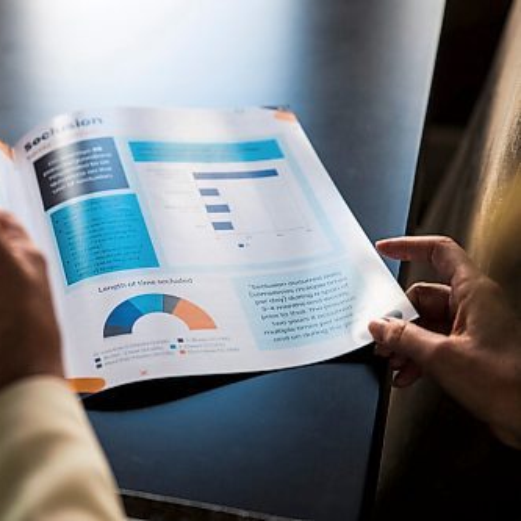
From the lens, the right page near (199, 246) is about 38.5 inches away.
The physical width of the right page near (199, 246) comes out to 7.2 inches.
